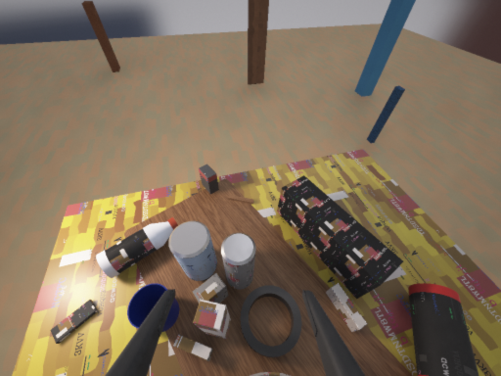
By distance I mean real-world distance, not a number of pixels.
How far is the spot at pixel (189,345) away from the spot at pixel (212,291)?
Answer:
~3.3 inches
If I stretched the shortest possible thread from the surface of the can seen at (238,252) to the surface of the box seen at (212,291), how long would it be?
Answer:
~0.5 inches
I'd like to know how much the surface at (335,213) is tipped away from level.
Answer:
~0°
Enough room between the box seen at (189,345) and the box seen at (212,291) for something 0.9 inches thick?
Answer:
yes
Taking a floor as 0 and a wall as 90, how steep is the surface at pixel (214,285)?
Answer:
~1°
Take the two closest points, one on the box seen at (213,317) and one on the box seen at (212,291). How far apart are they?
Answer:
~0.3 inches
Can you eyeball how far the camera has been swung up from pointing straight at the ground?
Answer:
~40°
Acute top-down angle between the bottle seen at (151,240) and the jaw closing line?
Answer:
~40°
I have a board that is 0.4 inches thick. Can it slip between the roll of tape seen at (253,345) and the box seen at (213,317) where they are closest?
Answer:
yes
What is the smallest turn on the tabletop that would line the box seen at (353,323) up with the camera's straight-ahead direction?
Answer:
~27°
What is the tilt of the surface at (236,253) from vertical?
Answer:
~90°
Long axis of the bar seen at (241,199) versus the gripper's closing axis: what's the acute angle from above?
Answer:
~12°
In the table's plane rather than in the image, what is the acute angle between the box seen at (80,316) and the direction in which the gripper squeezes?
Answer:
~48°
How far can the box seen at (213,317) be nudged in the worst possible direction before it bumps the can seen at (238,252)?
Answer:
~2.0 inches
